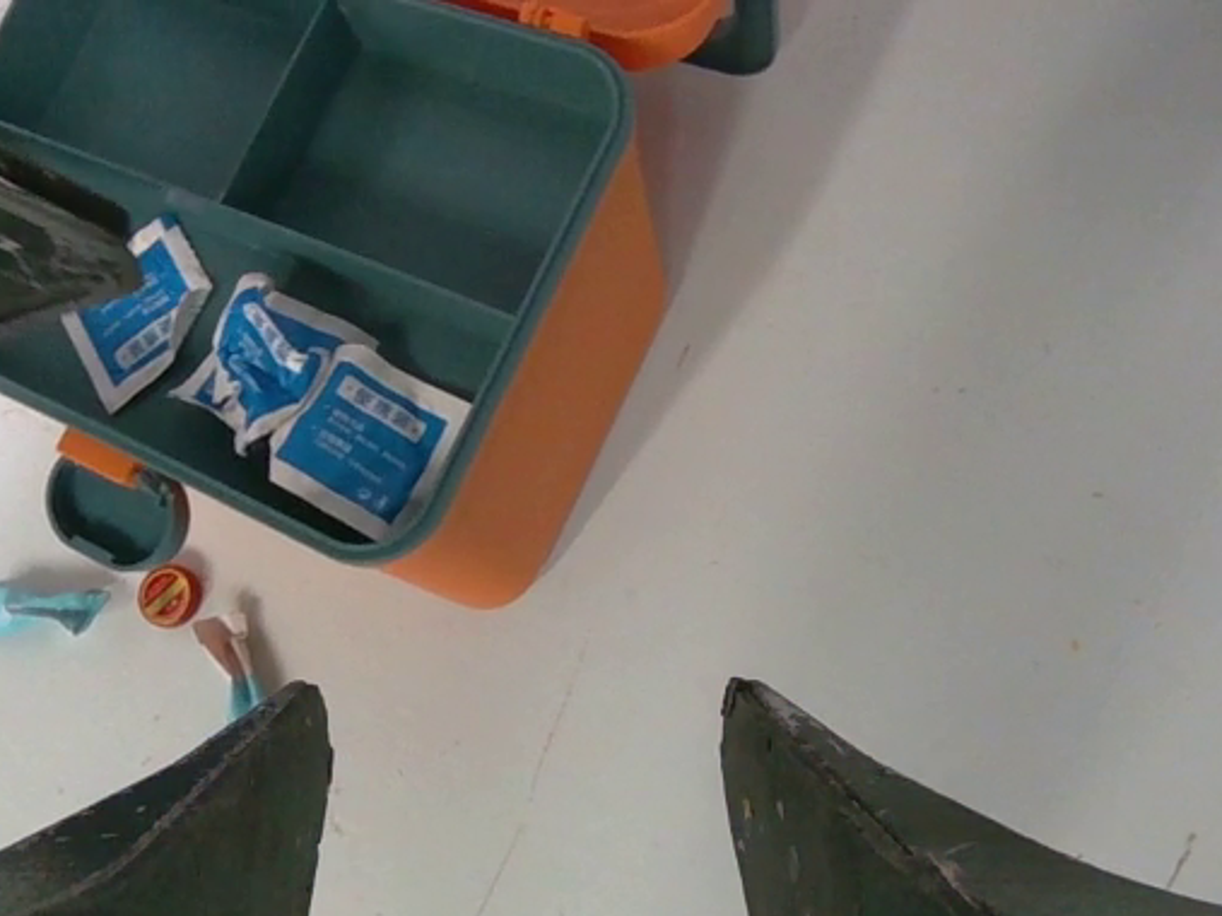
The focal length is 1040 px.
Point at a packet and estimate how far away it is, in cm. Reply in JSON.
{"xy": [365, 447], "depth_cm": 29.2}
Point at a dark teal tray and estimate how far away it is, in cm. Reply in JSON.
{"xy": [372, 143], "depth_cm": 32.2}
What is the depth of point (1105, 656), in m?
0.34
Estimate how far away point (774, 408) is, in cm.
38.4
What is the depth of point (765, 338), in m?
0.39
